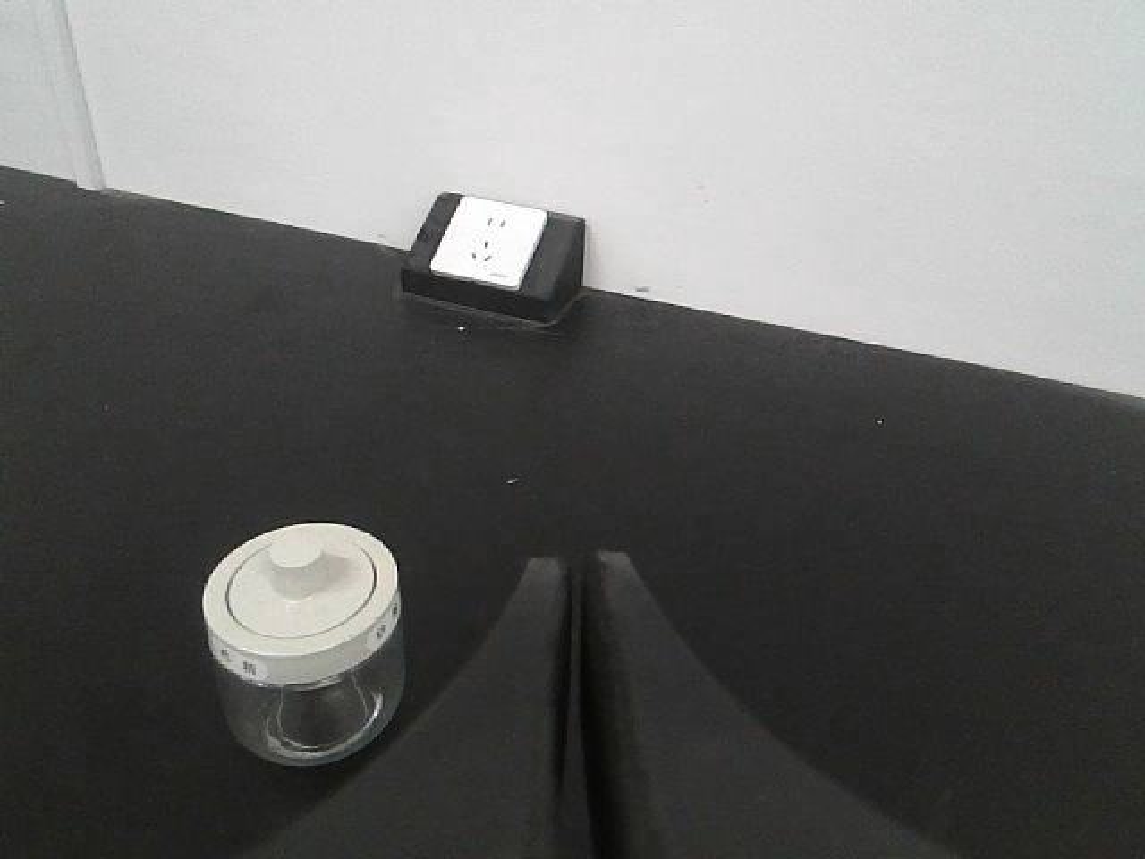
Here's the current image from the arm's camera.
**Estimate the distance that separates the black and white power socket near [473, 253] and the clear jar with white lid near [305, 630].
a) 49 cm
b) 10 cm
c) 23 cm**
a

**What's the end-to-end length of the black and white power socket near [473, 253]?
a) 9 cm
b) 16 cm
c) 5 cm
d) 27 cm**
b

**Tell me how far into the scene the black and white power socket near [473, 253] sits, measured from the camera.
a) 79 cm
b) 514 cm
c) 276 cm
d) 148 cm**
a

